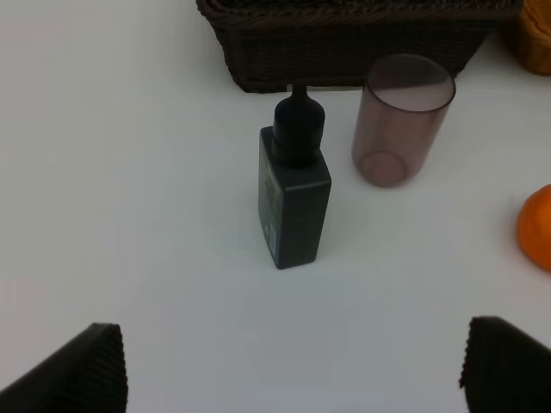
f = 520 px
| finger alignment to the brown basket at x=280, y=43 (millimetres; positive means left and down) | (+1, -29) |
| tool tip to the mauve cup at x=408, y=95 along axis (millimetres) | 314 |
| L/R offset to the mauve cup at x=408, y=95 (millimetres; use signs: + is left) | -100 |
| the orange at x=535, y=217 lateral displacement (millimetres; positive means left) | -193 |
